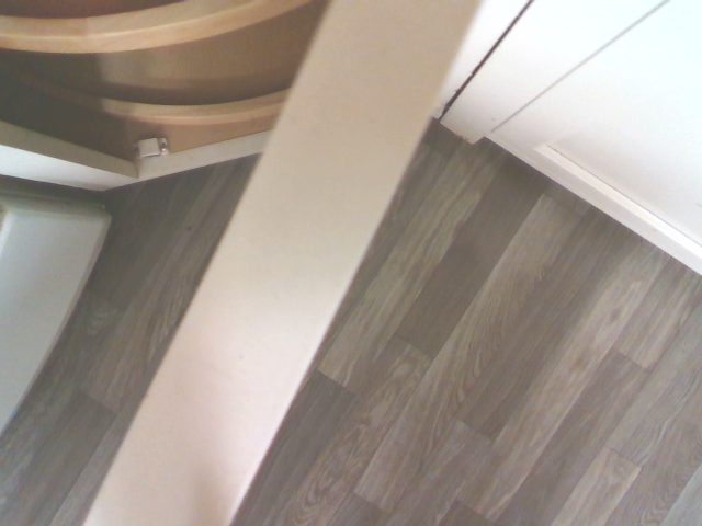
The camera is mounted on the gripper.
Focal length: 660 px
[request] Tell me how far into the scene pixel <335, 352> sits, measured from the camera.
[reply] 87.9 centimeters
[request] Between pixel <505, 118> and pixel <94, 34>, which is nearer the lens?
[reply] Pixel <94, 34>
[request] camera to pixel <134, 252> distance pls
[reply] 87.2 centimeters
